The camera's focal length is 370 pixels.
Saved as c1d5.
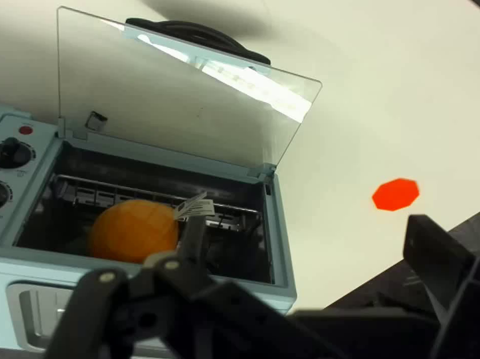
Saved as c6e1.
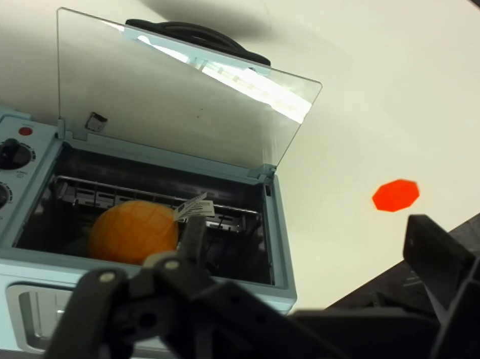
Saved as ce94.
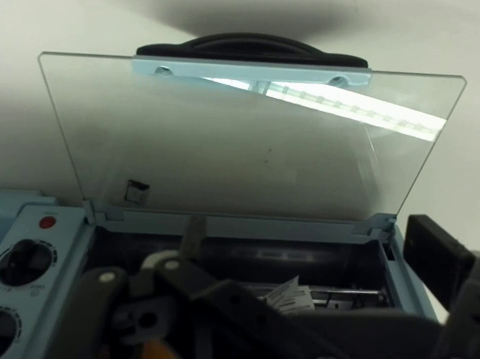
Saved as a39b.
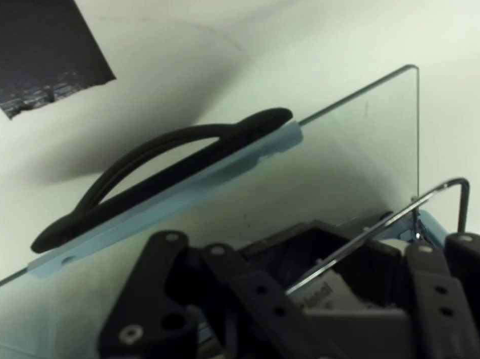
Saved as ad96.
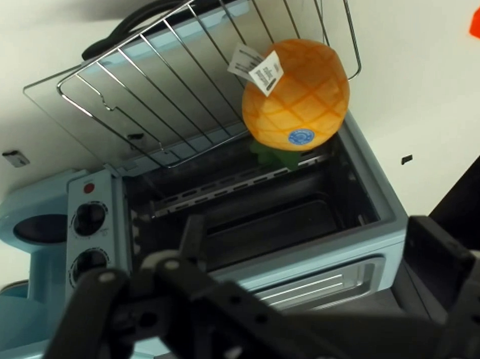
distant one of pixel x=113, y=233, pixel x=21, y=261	pixel x=21, y=261
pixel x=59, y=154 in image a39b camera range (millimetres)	182
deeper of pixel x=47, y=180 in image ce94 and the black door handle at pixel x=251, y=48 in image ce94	pixel x=47, y=180 in image ce94
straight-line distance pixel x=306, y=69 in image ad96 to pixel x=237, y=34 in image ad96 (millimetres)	112
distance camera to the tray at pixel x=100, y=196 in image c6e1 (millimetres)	458
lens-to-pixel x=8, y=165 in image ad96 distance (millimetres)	418
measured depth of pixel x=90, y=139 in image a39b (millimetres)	182
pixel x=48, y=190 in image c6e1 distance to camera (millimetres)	376
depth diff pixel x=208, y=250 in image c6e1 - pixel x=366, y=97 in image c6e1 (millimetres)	105
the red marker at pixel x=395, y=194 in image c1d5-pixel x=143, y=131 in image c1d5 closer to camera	pixel x=143, y=131 in image c1d5
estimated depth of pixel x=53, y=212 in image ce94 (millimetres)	305
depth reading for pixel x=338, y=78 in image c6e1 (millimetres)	407
